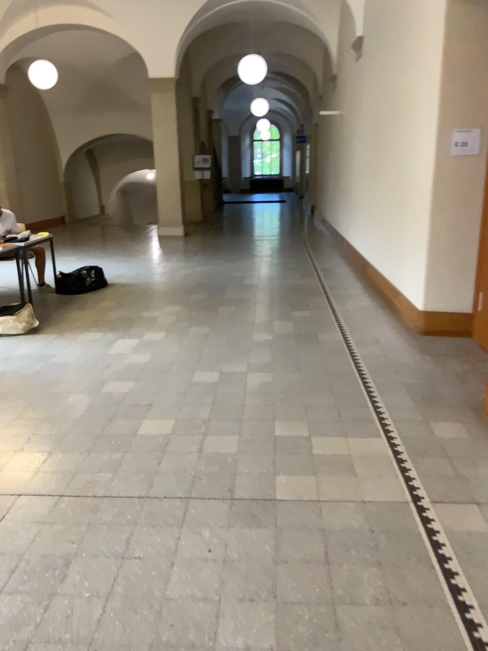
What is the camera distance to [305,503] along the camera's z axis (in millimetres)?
2436

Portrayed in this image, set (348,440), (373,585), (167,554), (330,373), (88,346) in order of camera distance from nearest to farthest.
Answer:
(373,585)
(167,554)
(348,440)
(330,373)
(88,346)

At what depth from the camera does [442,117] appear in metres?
4.35

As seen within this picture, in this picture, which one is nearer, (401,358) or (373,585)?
(373,585)

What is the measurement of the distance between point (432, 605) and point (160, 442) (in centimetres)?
162

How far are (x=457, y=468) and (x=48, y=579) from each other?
1947mm

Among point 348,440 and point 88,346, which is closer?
point 348,440

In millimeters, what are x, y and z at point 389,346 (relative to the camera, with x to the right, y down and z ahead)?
(1207, 228, 4449)

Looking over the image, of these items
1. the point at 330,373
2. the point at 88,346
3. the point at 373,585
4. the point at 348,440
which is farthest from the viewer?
the point at 88,346

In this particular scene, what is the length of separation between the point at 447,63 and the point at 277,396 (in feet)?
9.72

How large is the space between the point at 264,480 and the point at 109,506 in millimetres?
735

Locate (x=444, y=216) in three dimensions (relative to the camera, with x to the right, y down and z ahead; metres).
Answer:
(1.70, -0.86, 4.53)

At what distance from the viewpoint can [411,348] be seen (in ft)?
14.5

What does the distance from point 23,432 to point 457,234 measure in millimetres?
3678

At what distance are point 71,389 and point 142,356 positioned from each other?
2.46 ft

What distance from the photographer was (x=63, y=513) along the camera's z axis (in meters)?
2.37

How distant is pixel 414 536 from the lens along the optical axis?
220 centimetres

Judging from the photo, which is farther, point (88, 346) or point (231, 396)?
point (88, 346)

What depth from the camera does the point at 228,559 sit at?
209 centimetres

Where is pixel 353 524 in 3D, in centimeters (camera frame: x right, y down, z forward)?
(47, 88, 229)

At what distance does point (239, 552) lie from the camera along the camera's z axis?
213 centimetres

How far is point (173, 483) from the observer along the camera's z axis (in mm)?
2605

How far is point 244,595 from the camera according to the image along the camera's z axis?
192cm
